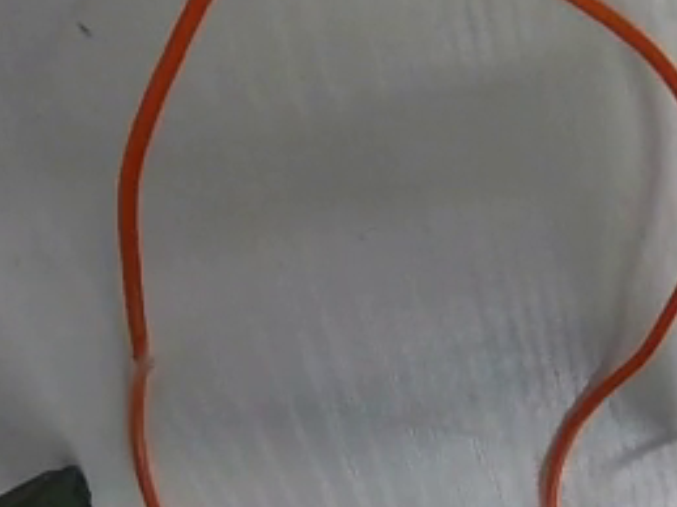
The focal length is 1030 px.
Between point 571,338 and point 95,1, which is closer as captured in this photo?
point 95,1

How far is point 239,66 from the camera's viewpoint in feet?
0.383

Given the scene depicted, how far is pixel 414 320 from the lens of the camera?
0.134 m

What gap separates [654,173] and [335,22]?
4.3 cm

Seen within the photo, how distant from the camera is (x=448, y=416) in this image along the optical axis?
142mm

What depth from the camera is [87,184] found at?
0.123m

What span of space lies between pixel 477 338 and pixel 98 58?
0.192 ft

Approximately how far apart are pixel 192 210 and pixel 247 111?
0.014m

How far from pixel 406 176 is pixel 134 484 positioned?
0.060 meters

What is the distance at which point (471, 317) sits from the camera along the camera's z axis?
13.4 centimetres

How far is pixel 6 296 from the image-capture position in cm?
13.0

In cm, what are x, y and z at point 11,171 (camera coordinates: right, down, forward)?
(-3.7, -0.9, 12.2)

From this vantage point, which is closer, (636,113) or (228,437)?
(636,113)

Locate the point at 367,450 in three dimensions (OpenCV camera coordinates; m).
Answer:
(0.004, 0.028, 0.145)

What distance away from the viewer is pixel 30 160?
0.121 meters

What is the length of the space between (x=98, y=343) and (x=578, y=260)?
0.206 feet

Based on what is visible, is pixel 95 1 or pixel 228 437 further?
pixel 228 437

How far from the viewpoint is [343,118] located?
12.0 cm

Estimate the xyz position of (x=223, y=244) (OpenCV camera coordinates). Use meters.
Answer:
(-0.014, -0.001, 0.127)

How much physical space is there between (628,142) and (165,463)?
76 millimetres

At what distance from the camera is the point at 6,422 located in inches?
5.48
